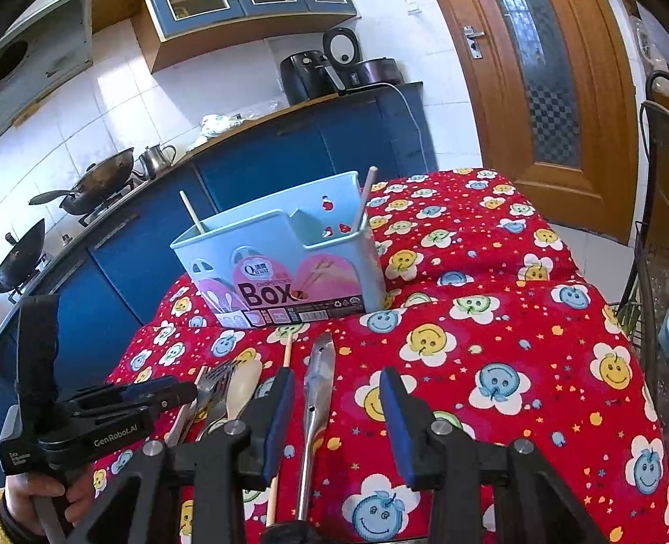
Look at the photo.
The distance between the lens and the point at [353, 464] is 5.3 inches.
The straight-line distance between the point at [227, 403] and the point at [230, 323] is 4.4 inches.
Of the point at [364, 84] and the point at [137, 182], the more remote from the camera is the point at [364, 84].
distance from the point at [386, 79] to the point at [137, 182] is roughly 49.9 inches
